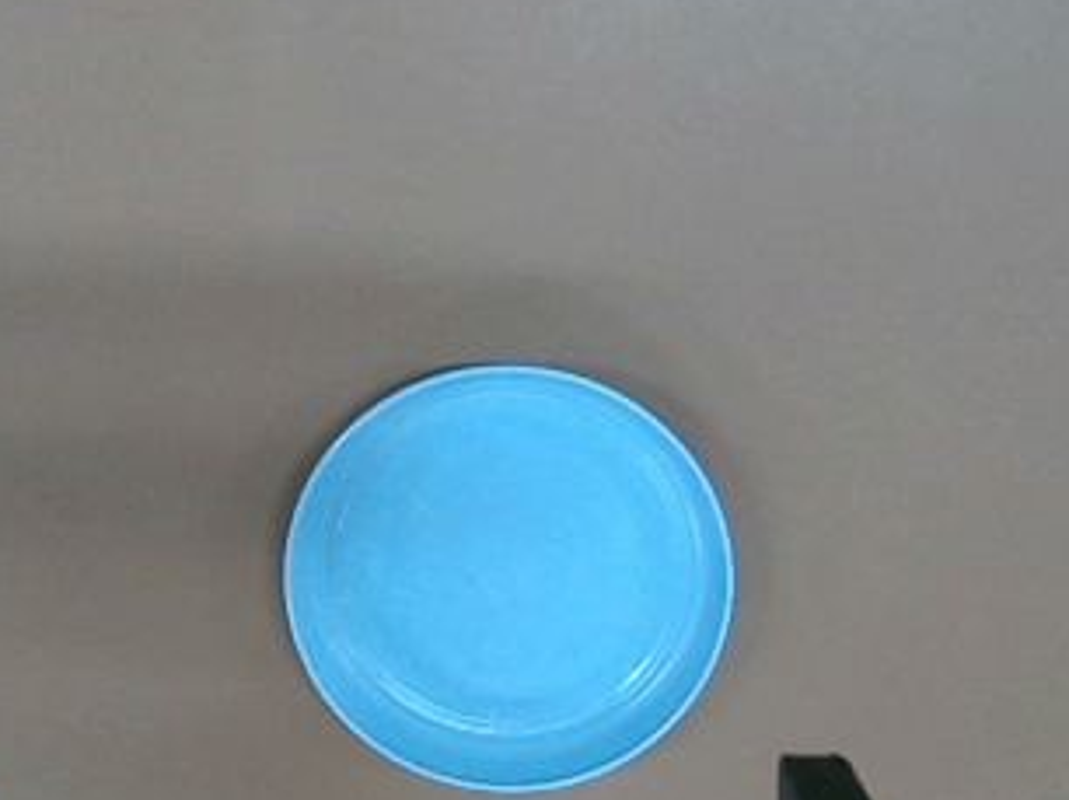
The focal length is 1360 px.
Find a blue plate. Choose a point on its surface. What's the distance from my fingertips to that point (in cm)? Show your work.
Where the fingertips would meet: at (380, 784), depth ~ 16.4 cm
Blue plate: at (511, 546), depth ~ 61.2 cm
Ahead = object depth - fingertip depth = 61.2 - 16.4 = 44.8 cm
Right of the fingertips ~ 3.0 cm
Down from the fingertips ~ 5.5 cm
Total distance = sqrt(ahead**2 + right**2 + down**2) = sqrt(44.8**2 + 3.0**2 + 5.5**2) = 45.2 cm
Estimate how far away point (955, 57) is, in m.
0.575
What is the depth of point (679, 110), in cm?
58.3
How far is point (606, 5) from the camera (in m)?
0.578
